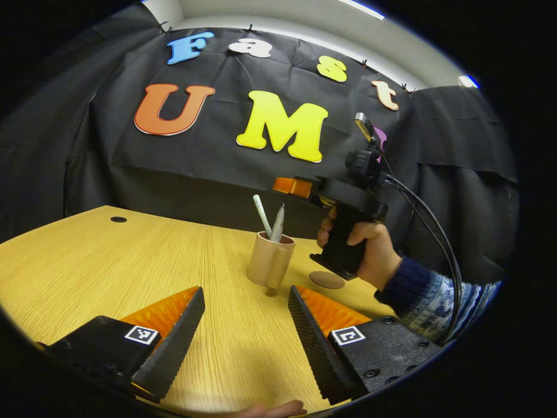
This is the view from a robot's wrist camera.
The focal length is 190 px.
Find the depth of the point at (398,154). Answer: 79.4 centimetres
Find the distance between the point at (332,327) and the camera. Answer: 8.5 centimetres
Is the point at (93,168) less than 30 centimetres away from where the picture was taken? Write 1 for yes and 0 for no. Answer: 0
